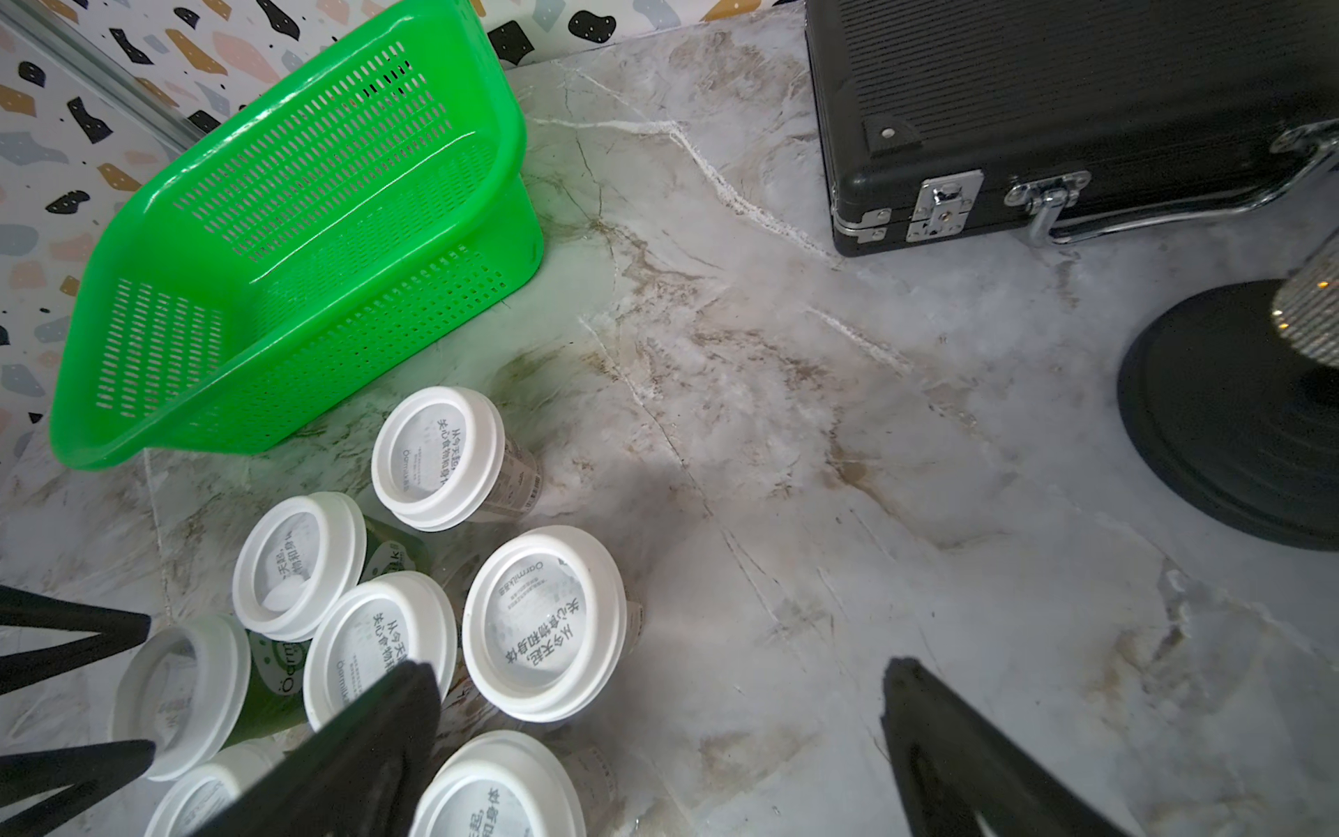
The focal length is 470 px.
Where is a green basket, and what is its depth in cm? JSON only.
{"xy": [341, 224], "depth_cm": 45.3}
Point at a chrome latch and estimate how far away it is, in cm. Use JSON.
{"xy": [946, 199], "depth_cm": 23.7}
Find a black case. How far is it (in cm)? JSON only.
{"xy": [1164, 100], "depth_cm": 20.4}
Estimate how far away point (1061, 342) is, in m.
0.24
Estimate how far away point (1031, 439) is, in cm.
23.0
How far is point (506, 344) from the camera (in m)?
0.35
